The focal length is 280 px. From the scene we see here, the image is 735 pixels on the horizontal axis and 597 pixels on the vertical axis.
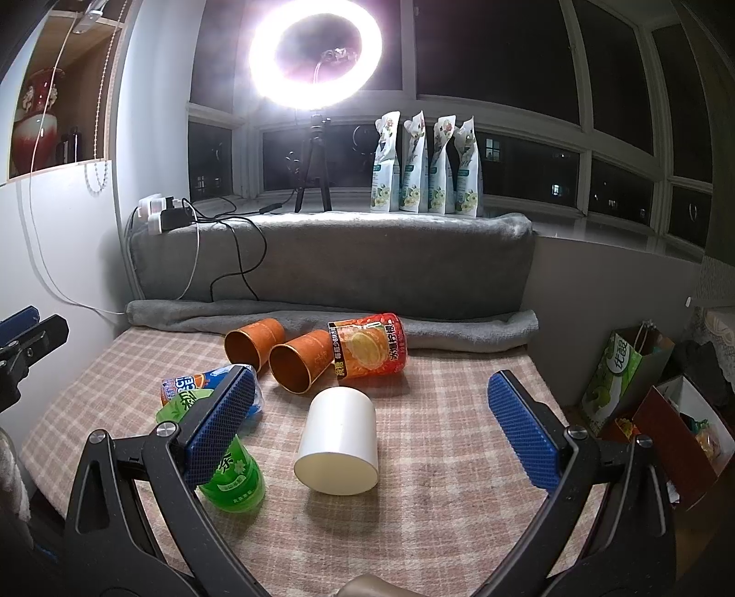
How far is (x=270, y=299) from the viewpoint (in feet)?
1.62

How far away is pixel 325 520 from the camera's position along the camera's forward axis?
188 millimetres

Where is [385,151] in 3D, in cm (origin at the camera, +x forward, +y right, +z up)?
(55.4, 3.4, 29.7)

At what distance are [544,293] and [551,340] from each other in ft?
0.38

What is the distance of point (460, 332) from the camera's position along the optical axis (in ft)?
1.36

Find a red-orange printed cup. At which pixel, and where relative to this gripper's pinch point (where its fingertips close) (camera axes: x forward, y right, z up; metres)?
(370, 351), offset (0.219, 0.000, -0.040)

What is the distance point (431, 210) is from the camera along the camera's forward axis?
0.60 metres

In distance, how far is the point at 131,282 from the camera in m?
0.51

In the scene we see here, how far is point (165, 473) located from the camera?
4.5cm

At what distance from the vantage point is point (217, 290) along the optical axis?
49.9 centimetres

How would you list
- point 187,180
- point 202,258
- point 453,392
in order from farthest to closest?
point 187,180, point 202,258, point 453,392

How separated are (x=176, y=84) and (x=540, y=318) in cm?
113.0

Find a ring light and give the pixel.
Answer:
(317,50)

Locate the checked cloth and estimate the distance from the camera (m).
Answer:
(450,468), 0.240 m

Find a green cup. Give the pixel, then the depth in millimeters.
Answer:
(231,473), 173 millimeters

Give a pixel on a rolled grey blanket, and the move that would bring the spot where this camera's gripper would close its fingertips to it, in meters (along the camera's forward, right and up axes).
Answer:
(459, 326), offset (0.297, 0.140, -0.020)

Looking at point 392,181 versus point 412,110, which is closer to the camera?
point 392,181

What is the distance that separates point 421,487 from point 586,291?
1.568 feet

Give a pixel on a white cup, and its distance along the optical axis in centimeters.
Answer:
[337, 443], 20.2 centimeters

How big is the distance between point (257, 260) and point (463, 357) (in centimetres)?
38.0

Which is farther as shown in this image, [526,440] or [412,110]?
[412,110]

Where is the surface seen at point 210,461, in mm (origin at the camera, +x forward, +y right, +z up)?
(67, -50, -54)

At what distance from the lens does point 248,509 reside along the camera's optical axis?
18.4 cm
